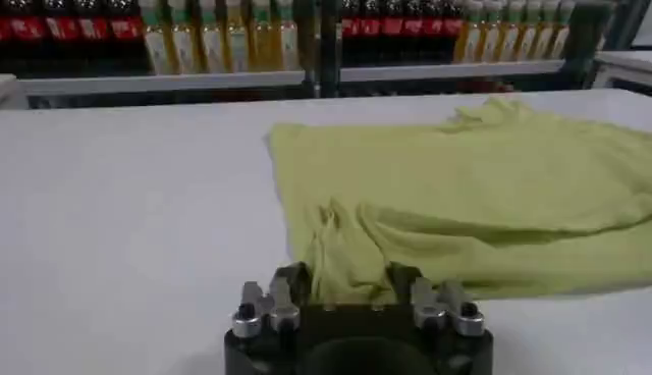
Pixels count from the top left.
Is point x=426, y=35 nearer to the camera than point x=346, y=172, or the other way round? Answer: Point x=346, y=172
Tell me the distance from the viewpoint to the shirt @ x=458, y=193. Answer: 33.0 cm
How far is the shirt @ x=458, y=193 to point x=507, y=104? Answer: 32.9 cm
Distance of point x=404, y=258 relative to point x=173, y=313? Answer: 16.0 cm
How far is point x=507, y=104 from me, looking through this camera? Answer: 56.5 cm
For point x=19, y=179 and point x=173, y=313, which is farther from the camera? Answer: Point x=19, y=179
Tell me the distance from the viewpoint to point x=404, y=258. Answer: 25.1 cm
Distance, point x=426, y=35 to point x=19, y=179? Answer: 110.3 cm
